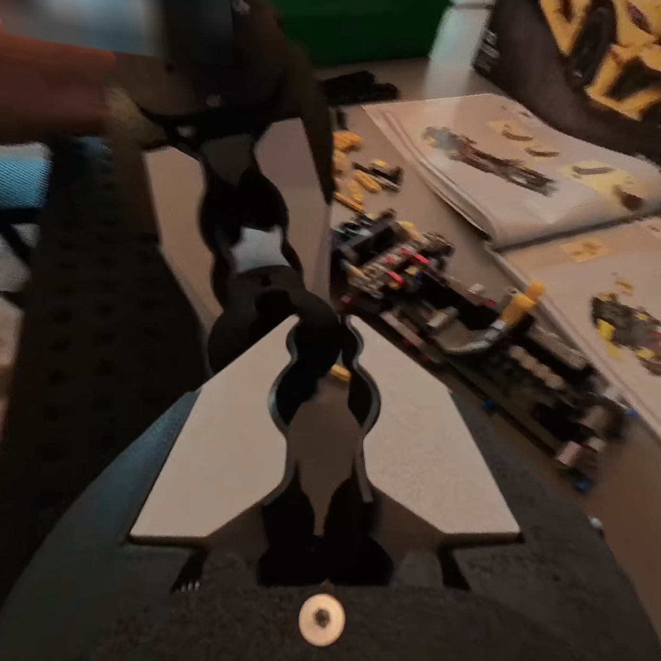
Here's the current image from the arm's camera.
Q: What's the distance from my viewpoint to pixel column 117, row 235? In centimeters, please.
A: 27.3
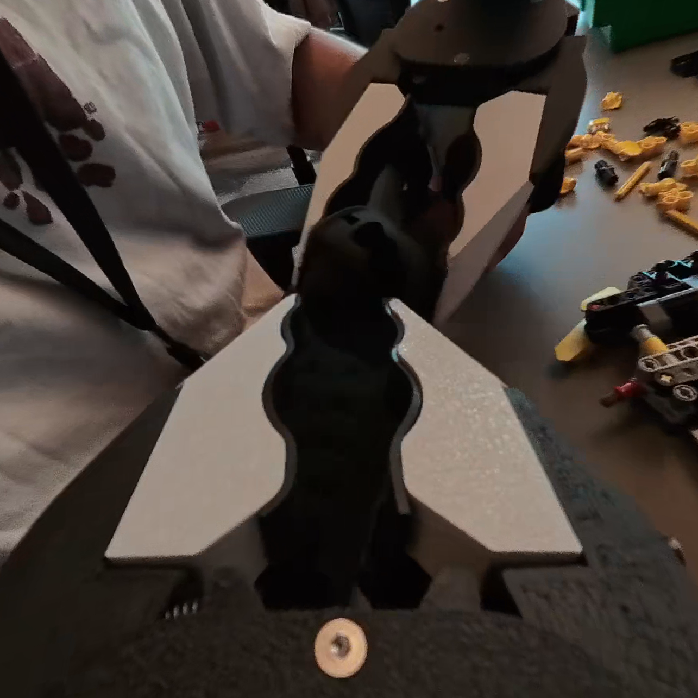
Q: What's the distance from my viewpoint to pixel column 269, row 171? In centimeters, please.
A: 206.9
